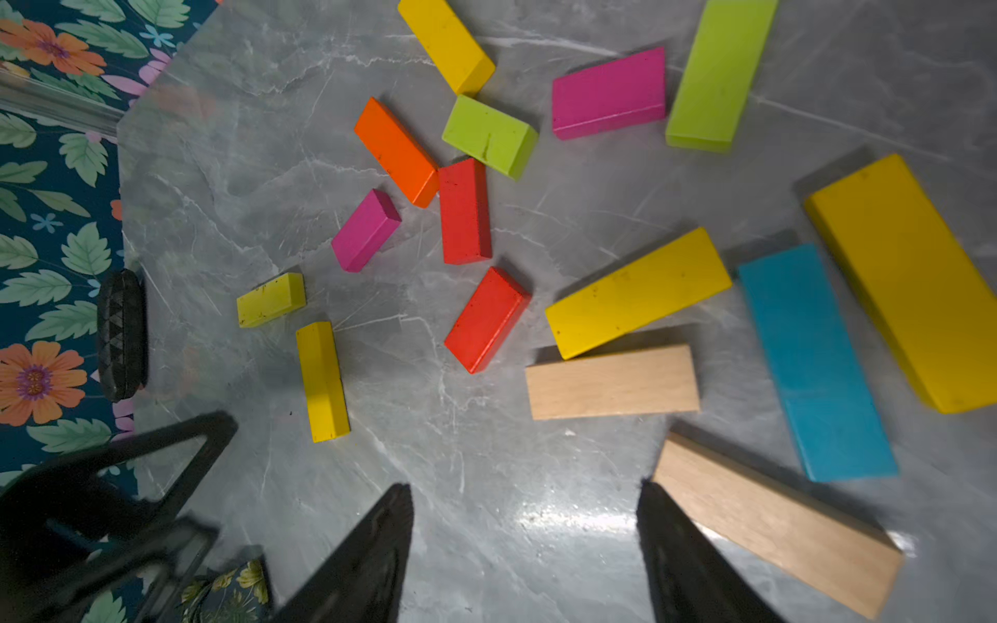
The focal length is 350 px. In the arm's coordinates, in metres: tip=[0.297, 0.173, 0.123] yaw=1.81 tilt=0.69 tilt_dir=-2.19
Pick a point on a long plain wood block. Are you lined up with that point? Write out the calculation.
Long plain wood block: at (818, 543)
Going straight down, the gripper lands at: (602, 416)
Error right in the image ≈ 0.087 m
Error up in the image ≈ -0.040 m
Image right, in the arm's axes = (cos(yaw), sin(yaw)) = (cos(1.81), sin(1.81)) = (-0.237, 0.972)
Image up, in the arm's axes = (-sin(yaw), cos(yaw)) = (-0.972, -0.237)
Move = error right * image right + error up * image up = 0.087 * (-0.237, 0.972) + (-0.040) * (-0.972, -0.237) = (0.018, 0.094) m
Goal = tip + move = (0.297, 0.173) + (0.018, 0.094) = (0.315, 0.267) m
Distance to move = sqrt(0.018^2 + 0.094^2) = 0.096 m
Lined up (within 0.02 m)? 0.096 >= 0.02, so no
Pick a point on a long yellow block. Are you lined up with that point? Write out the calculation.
Long yellow block: at (680, 273)
Going straight down, the gripper lands at: (602, 416)
Error right in the image ≈ 0.037 m
Error up in the image ≈ 0.068 m
Image right, in the arm's axes = (cos(yaw), sin(yaw)) = (cos(1.81), sin(1.81)) = (-0.237, 0.972)
Image up, in the arm's axes = (-sin(yaw), cos(yaw)) = (-0.972, -0.237)
Move = error right * image right + error up * image up = 0.037 * (-0.237, 0.972) + 0.068 * (-0.972, -0.237) = (-0.075, 0.020) m
Goal = tip + move = (0.297, 0.173) + (-0.075, 0.020) = (0.222, 0.193) m
Distance to move = sqrt((-0.075)^2 + 0.020^2) = 0.078 m
Lined up (within 0.02 m)? 0.078 >= 0.02, so no
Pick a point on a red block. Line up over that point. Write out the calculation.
Red block: at (500, 299)
Going straight down, the gripper lands at: (602, 416)
Error right in the image ≈ -0.062 m
Error up in the image ≈ 0.059 m
Image right, in the arm's axes = (cos(yaw), sin(yaw)) = (cos(1.81), sin(1.81)) = (-0.237, 0.972)
Image up, in the arm's axes = (-sin(yaw), cos(yaw)) = (-0.972, -0.237)
Move = error right * image right + error up * image up = -0.062 * (-0.237, 0.972) + 0.059 * (-0.972, -0.237) = (-0.043, -0.074) m
Goal = tip + move = (0.297, 0.173) + (-0.043, -0.074) = (0.254, 0.099) m
Distance to move = sqrt((-0.043)^2 + (-0.074)^2) = 0.086 m
Lined up already (within 0.02 m)? 0.086 >= 0.02, so no
